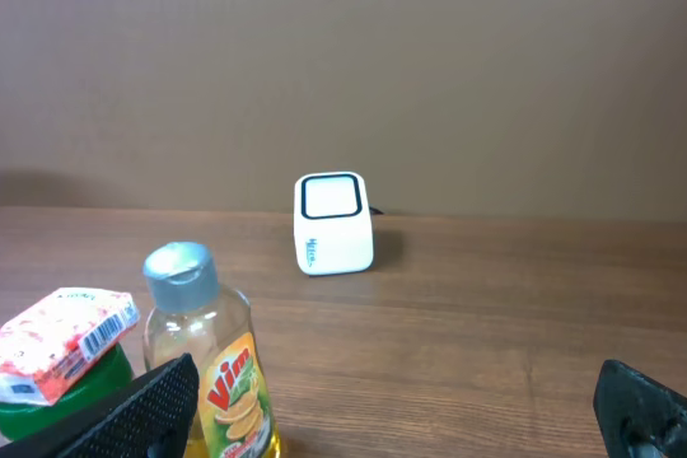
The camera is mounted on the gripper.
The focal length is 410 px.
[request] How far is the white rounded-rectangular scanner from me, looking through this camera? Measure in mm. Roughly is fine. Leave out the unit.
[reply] 499
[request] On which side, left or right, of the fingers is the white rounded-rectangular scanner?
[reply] left
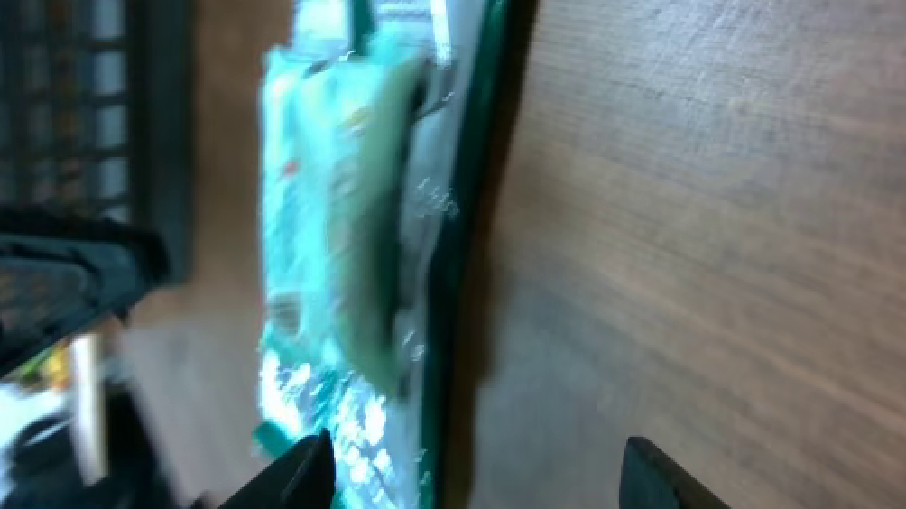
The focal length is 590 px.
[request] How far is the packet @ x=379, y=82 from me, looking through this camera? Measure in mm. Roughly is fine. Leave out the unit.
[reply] 182
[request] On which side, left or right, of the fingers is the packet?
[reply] left
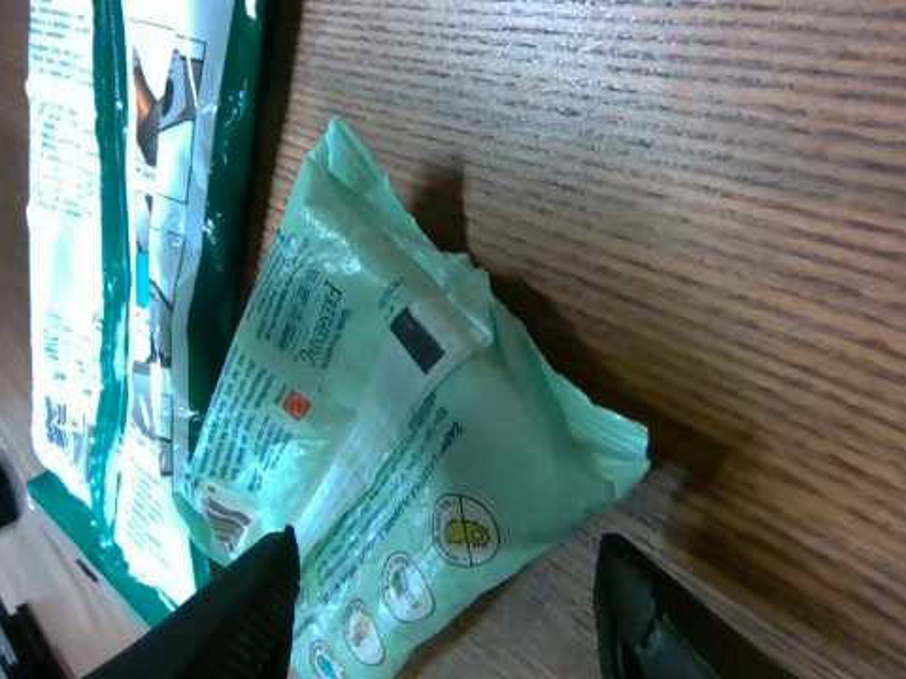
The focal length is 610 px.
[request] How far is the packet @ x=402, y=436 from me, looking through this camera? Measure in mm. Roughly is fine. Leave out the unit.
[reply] 103
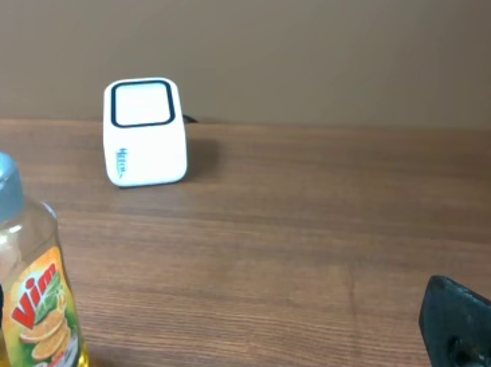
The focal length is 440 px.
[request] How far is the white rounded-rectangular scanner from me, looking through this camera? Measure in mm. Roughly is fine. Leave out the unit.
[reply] 499
